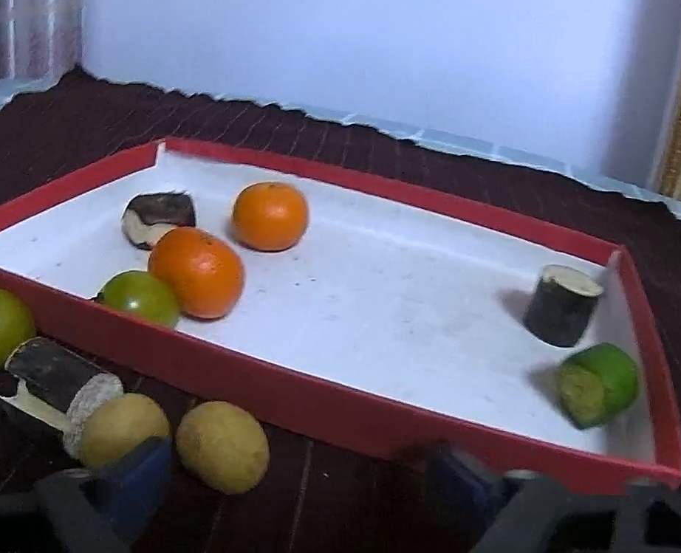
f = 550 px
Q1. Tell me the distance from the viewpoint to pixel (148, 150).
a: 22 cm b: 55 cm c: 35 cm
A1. c

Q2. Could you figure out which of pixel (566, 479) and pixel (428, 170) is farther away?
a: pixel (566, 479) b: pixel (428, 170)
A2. b

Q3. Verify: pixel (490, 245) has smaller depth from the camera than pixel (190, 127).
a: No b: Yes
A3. b

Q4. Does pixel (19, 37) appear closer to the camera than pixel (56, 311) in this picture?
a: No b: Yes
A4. a

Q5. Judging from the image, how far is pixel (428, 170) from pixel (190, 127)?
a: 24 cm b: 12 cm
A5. a

